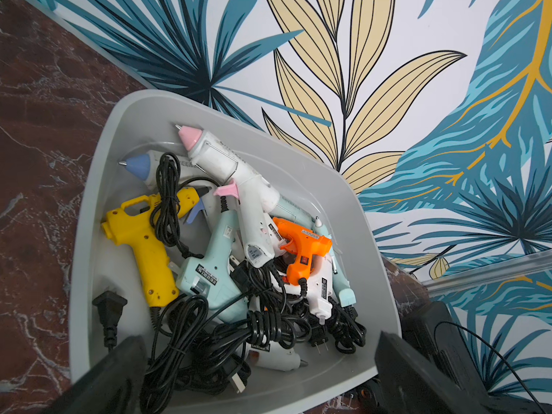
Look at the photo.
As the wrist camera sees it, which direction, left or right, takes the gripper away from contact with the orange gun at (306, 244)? Left
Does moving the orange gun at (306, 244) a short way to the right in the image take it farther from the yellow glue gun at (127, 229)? Yes
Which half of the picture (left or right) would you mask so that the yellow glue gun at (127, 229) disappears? Left
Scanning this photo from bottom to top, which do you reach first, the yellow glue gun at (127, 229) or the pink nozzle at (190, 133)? The yellow glue gun
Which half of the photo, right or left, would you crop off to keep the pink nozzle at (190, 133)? Right
